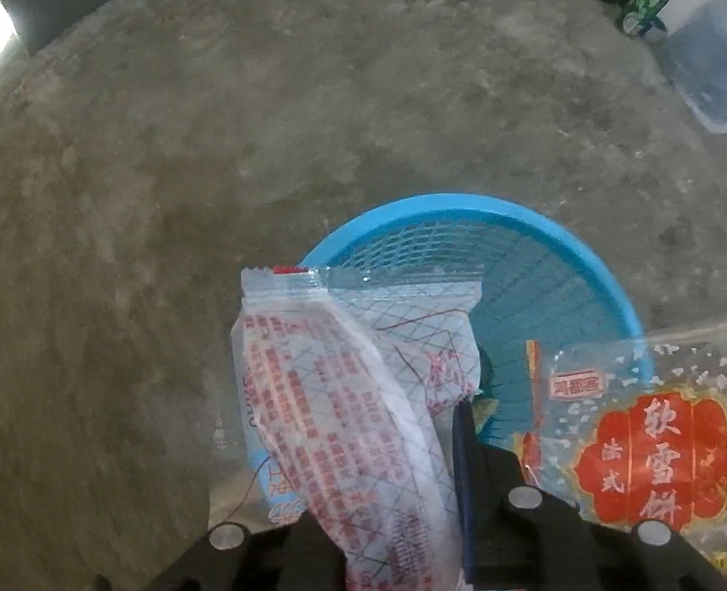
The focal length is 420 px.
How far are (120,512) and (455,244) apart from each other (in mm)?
430

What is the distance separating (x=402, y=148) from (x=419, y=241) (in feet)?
0.947

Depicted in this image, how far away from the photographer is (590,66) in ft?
2.023

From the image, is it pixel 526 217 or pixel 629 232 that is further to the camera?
pixel 629 232

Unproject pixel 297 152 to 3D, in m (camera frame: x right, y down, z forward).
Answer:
(-0.084, -0.172, 0.482)

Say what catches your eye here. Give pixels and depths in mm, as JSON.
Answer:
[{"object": "red-printed white wrapper", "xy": [350, 405], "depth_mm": 89}]

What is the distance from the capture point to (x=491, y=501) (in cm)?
7.8

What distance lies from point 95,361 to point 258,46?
18.51 inches

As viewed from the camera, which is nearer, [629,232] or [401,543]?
[401,543]

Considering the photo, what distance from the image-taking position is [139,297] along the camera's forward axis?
1.362ft

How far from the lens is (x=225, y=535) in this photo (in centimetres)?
6.8

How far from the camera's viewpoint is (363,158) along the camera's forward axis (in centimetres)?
49.0

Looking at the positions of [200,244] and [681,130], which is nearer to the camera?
[200,244]

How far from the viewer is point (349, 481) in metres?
0.079

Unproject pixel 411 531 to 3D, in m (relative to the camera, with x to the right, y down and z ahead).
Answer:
(0.009, 0.049, 0.077)

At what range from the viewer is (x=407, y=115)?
517 millimetres

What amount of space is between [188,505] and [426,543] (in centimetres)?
38.5

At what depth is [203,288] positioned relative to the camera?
16.80 inches
